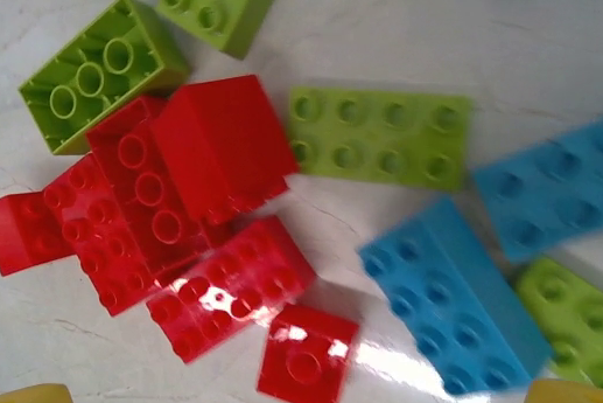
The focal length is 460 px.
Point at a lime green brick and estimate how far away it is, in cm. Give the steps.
Pixel: (377, 137)
Endpoints: (288, 130), (465, 144)
Size in pixels = sqrt((465 - 288)^2 + (144 - 130)^2) = 178 px
Physical size ≈ 6.2 cm
Distance from the camera = focal length * physical size / size in pixels = 460 * 6.2 / 178 = 16.0 cm
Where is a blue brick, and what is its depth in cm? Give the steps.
Pixel: (470, 325)
Endpoints: (401, 224), (510, 387)
Size in pixels = sqrt((510 - 401)^2 + (387 - 224)^2) = 196 px
Physical size ≈ 6.1 cm
Distance from the camera = focal length * physical size / size in pixels = 460 * 6.1 / 196 = 14.3 cm
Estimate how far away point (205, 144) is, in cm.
14.6
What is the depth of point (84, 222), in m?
0.193
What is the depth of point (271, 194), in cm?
16.4
